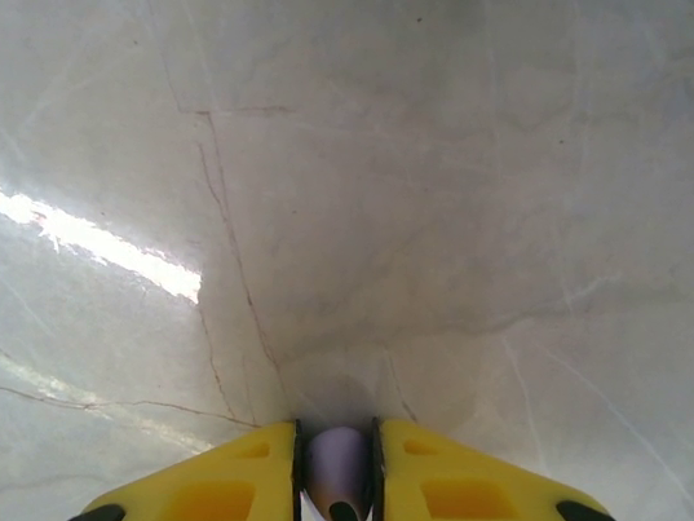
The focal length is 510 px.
Q1. Depth estimate for the pale lilac earbud at pixel (337, 476), please.
A1. roughly 3.2 inches

Q2. What's the distance from my viewpoint to point (663, 210)?
A2. roughly 2.9 inches

Q3. Let me know the depth of point (287, 382).
A3. roughly 3.4 inches

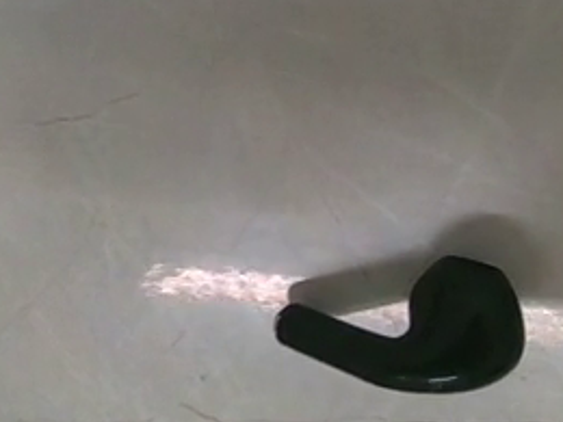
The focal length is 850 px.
Q4. Depth estimate for the black earbud at pixel (423, 327), please.
A4. roughly 4.3 inches

Q5. What's the distance from my viewpoint to point (561, 102)?
A5. roughly 3.9 inches

Q6. Let me know the depth of point (29, 3).
A6. roughly 4.3 inches

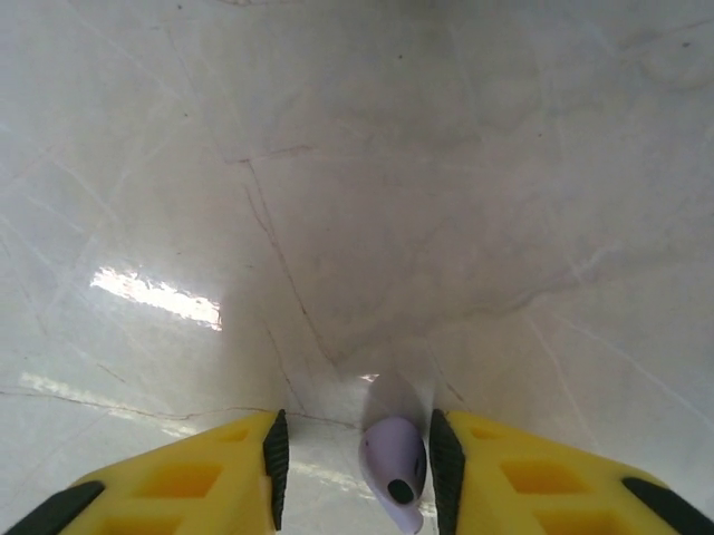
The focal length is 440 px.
Q7. Depth estimate for point (71, 181), please.
A7. roughly 3.1 inches

Q8. What's the distance from my viewpoint to the lilac earbud at pixel (394, 459)?
A8. roughly 3.3 inches

Q9. Let me know the depth of point (609, 419).
A9. roughly 3.5 inches

